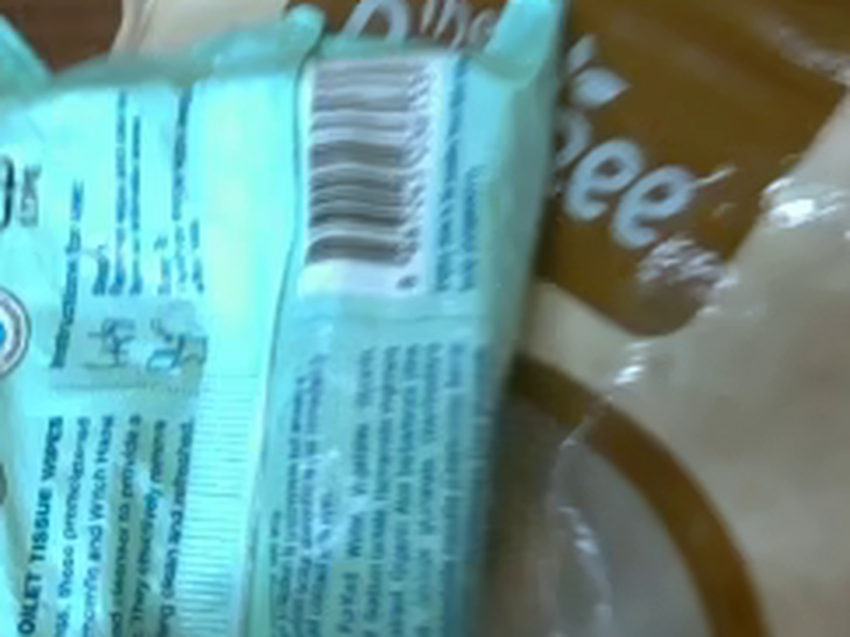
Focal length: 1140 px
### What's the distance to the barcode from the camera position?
128 millimeters.

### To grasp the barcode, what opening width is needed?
14 millimeters.

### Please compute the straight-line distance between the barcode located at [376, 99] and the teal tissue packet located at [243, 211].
20 millimeters.

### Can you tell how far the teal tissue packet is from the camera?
129 millimeters.

